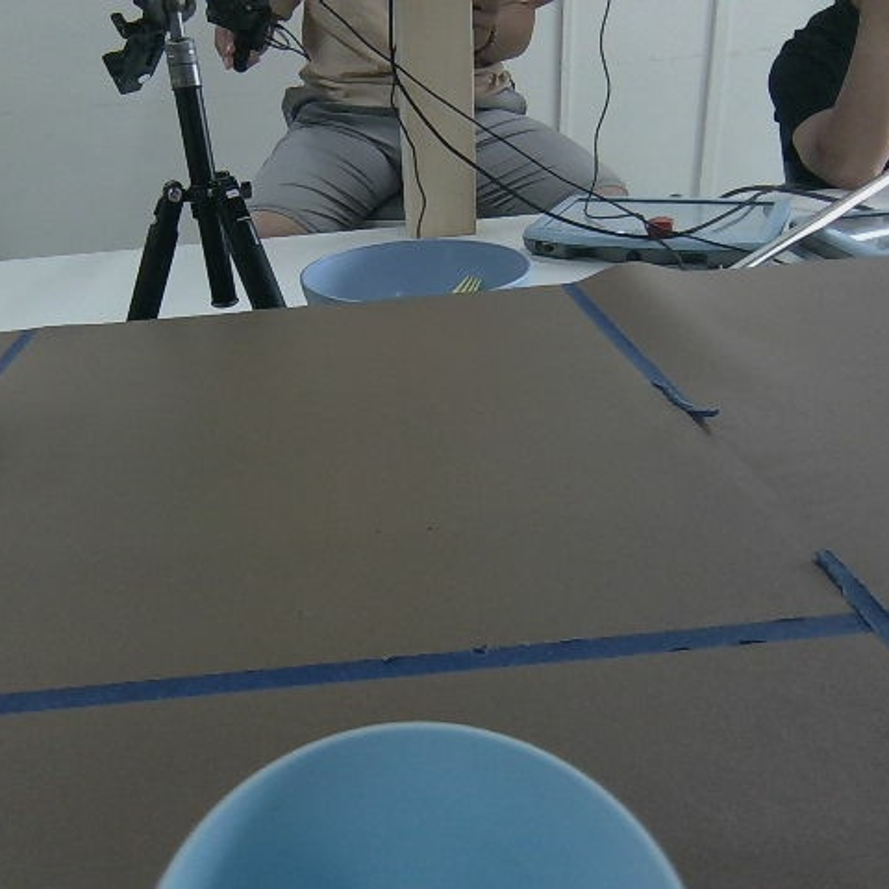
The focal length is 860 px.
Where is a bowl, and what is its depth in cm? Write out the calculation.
Position in the image: (393, 269)
Edges: (300, 280), (527, 256)
Span in pixels = sqrt((527 - 300)**2 + (280 - 256)**2) = 228 px
Physical span ~ 19.8 cm
Depth = focal length * physical span / span in pixels = 860 * 19.8 / 228 = 74.7 cm
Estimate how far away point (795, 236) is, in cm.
95.5
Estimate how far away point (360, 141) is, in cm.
147.8
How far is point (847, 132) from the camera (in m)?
1.32
